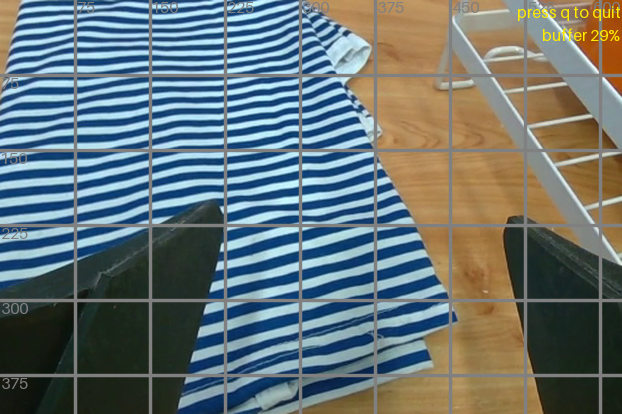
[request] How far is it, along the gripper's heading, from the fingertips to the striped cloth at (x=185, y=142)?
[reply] Approx. 0.092 m.
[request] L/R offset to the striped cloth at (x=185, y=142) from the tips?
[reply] That's 0.099 m left.
